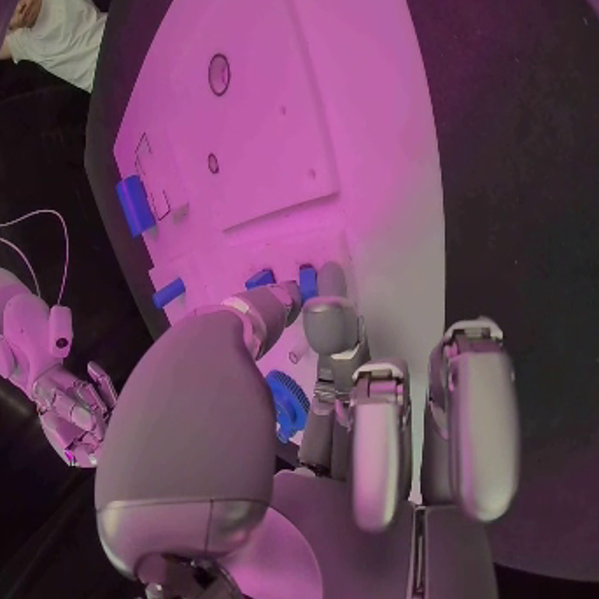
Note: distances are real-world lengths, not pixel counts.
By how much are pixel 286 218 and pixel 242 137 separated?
50mm

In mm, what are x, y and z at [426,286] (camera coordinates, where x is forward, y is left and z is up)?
(115, -66, 7)

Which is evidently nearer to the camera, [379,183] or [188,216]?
[379,183]

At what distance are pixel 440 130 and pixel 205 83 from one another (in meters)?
0.146

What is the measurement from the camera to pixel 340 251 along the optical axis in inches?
5.25

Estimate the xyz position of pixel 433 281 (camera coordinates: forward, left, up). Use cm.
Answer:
(11.2, -6.8, 0.9)

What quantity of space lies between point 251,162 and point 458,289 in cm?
13.0

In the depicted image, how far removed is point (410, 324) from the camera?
0.129 meters

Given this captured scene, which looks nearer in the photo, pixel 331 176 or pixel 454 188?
pixel 454 188

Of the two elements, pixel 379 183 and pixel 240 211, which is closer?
pixel 379 183

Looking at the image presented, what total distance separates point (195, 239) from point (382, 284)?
186 millimetres

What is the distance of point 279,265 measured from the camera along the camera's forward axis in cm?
16.2

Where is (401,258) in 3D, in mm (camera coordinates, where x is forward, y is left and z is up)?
(118, -53, 18)

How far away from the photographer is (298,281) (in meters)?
0.155

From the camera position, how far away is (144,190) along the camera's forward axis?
24.3 cm

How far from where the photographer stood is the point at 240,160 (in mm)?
144

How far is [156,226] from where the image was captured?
0.276m

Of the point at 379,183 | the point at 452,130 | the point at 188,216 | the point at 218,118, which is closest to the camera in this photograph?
the point at 452,130

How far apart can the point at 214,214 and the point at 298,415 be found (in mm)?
163

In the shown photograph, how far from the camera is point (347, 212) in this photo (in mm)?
126

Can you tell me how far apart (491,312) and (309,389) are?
0.161 metres

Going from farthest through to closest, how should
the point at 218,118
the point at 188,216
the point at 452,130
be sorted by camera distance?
the point at 188,216 → the point at 218,118 → the point at 452,130

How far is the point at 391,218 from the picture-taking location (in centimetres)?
11.3
